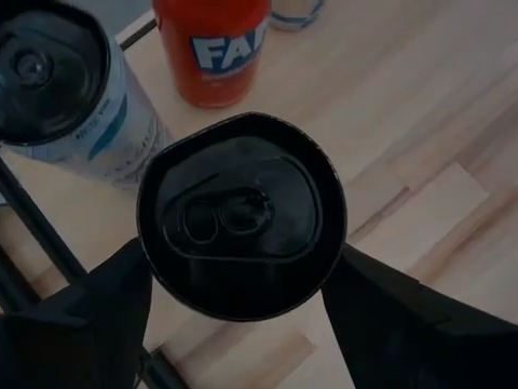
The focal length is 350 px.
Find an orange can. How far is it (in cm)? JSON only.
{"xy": [212, 28], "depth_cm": 16.7}
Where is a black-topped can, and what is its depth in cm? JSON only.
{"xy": [49, 91], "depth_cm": 11.6}
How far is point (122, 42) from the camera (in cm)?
31.5
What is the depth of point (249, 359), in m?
0.294
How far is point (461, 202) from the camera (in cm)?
30.7
